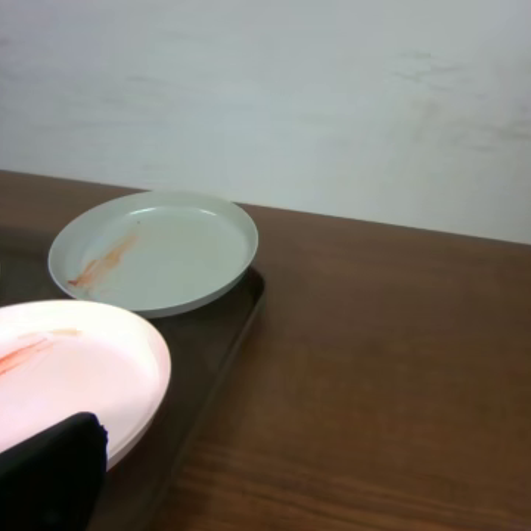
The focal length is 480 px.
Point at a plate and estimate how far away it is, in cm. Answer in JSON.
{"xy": [154, 251], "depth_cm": 50.0}
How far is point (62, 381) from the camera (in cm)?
33.5
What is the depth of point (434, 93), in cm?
55.4
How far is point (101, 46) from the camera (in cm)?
59.3
